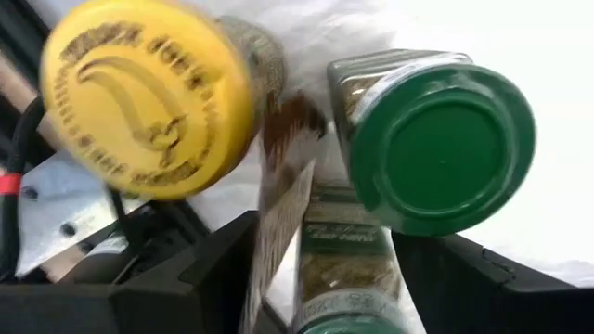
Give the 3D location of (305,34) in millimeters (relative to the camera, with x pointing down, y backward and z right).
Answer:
(-73, -162, 3)

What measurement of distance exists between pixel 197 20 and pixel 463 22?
0.15 metres

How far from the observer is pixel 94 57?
2.51 inches

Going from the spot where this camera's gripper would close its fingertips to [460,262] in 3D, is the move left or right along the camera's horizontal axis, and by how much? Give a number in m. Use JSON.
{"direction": "right", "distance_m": 0.026}

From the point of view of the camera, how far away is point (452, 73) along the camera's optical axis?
0.06 meters

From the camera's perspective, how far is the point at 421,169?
6.9 cm

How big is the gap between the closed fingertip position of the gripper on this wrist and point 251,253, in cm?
3.1

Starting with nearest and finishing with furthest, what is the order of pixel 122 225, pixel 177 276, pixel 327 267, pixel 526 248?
pixel 177 276
pixel 327 267
pixel 122 225
pixel 526 248

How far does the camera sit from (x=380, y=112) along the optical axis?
0.07m

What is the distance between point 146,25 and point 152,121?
0.78 inches

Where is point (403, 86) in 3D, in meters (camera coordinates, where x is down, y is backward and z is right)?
(-0.018, -0.064, 0.022)

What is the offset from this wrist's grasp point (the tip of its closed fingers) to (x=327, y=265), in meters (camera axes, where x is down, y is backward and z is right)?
(0.018, -0.006, 0.000)

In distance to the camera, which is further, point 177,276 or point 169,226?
point 169,226

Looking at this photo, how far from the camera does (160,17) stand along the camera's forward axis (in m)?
0.06

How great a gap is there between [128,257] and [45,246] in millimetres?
77

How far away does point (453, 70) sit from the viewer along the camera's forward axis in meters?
0.06

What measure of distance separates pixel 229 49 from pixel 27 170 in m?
0.18

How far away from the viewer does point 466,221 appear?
0.07m

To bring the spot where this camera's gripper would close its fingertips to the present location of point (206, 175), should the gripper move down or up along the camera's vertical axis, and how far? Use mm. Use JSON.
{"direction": "up", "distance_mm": 18}

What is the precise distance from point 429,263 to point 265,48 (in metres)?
0.11

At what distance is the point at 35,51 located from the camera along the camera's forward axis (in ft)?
0.50

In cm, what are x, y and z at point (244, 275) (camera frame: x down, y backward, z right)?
(3.0, -8.6, -1.6)

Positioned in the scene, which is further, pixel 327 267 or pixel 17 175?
pixel 17 175

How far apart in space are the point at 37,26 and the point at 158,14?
155 millimetres

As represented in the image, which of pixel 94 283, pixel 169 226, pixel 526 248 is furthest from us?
pixel 526 248

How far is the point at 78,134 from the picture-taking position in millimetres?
72

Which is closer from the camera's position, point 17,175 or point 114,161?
point 114,161
